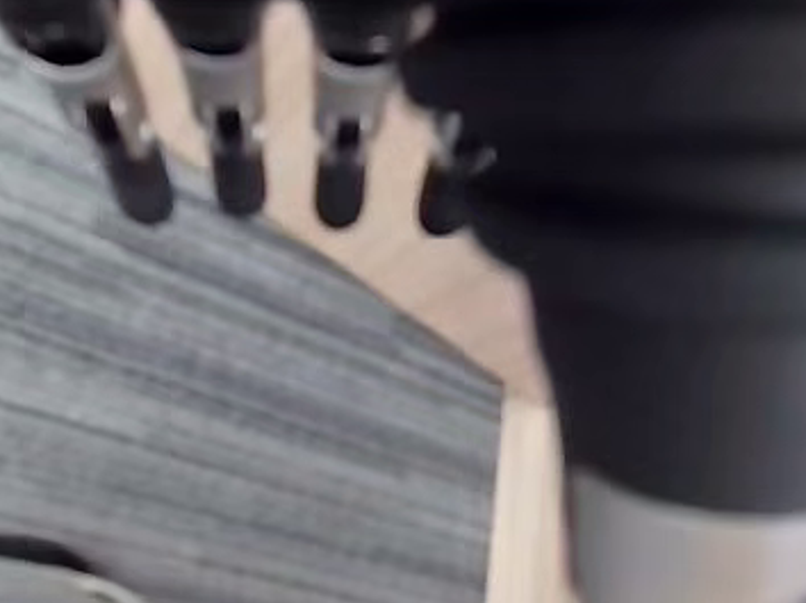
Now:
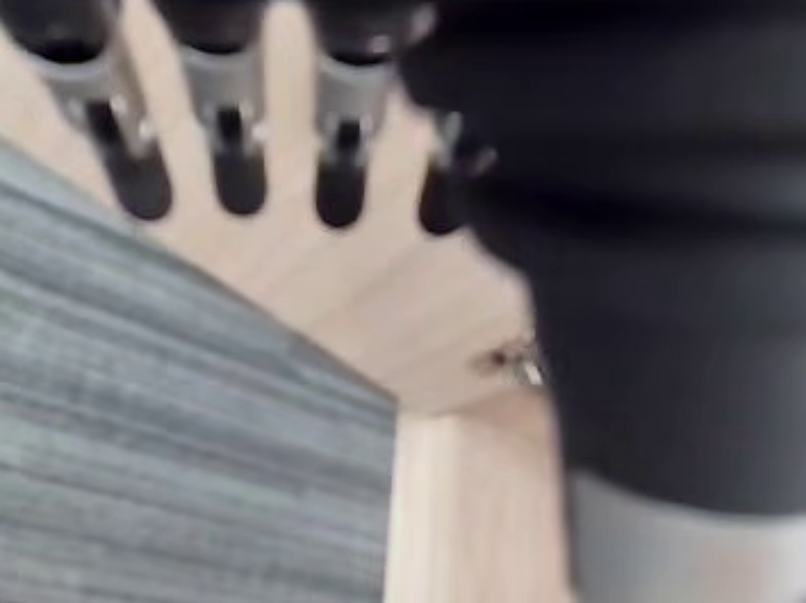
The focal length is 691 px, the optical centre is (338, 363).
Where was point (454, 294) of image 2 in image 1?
hidden
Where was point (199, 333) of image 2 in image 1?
[306, 312]
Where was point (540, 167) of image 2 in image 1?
on the gripper
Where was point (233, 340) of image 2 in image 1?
[339, 320]
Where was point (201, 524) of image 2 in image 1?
[308, 503]
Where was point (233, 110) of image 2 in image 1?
on the gripper
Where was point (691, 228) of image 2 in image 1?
on the gripper
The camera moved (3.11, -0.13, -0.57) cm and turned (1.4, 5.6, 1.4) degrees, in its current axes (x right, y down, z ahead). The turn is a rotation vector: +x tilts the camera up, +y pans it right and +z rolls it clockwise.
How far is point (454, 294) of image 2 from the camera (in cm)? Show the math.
Match in image 1: hidden, so can't triangulate
Estimated depth: about 43.5 cm
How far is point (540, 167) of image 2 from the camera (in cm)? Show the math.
Match in image 1: it moves with the camera, so can't triangulate
Estimated depth: about 4.8 cm
